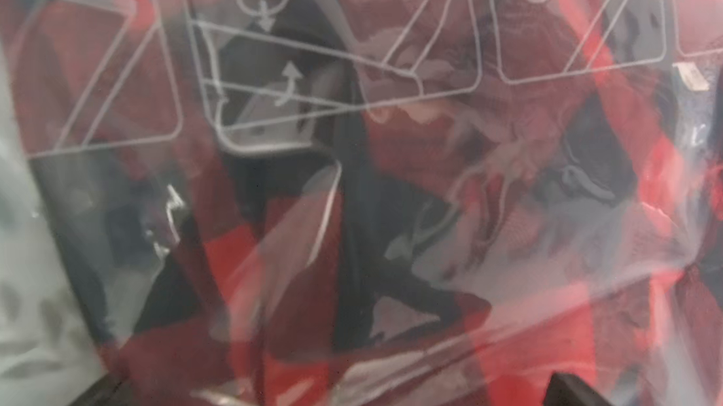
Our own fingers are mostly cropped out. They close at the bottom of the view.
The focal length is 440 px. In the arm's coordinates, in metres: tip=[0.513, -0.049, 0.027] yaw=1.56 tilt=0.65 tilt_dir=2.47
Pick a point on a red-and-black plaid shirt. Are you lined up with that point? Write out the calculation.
Red-and-black plaid shirt: at (435, 98)
Where the gripper would land if it went straight down: (333, 378)
Offset right in the image: about 0.026 m
Offset up in the image: about 0.063 m
Image right, in the arm's axes = (cos(yaw), sin(yaw)) = (cos(1.56), sin(1.56)) = (0.011, 1.000)
Image up, in the arm's axes = (-sin(yaw), cos(yaw)) = (-1.000, 0.011)
Move = offset right * image right + offset up * image up = 0.026 * (0.011, 1.000) + 0.063 * (-1.000, 0.011) = (-0.063, 0.027) m
New position = tip + move = (0.513, -0.049) + (-0.063, 0.027) = (0.450, -0.022) m
Distance to move = sqrt((-0.063)^2 + 0.027^2) = 0.069 m
Lined up (within 0.02 m)? 0.069 >= 0.02, so no
